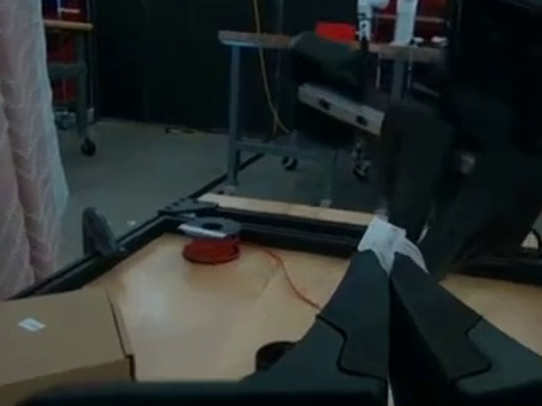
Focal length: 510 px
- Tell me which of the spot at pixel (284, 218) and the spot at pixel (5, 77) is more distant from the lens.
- the spot at pixel (5, 77)
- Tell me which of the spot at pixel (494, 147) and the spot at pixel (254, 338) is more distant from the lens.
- the spot at pixel (254, 338)
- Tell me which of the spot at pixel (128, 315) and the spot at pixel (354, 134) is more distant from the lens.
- the spot at pixel (128, 315)
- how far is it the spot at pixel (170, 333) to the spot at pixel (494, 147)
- 13.3 inches
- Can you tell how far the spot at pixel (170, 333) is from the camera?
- 17.5 inches
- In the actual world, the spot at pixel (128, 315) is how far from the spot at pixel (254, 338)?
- 4.7 inches
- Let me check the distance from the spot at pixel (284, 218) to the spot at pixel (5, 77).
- 33.4 inches
